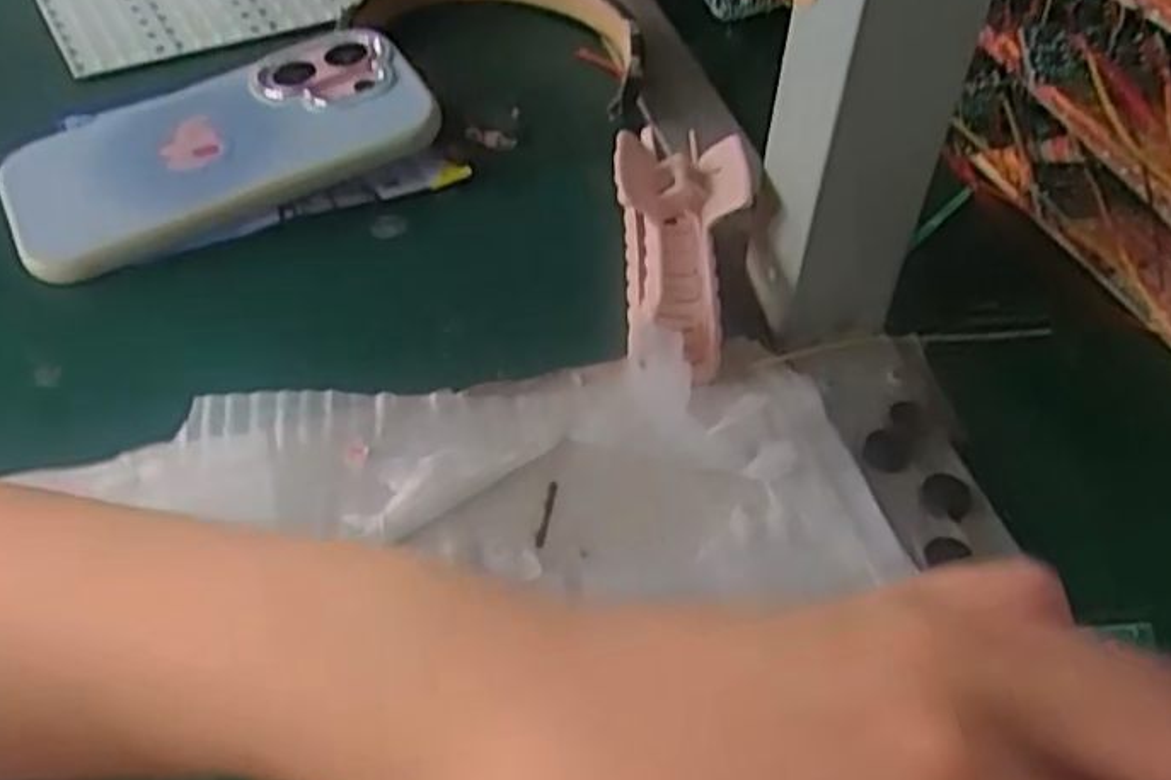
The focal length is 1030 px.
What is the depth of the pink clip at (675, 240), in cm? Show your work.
Edge pixels: (693, 141), (693, 379)
Actual size ≈ 8.2 cm
Size in the image = 379 − 141 = 238 px
Depth = focal length × actual size / size in the image = 1030 × 8.2 / 238 = 35.5 cm
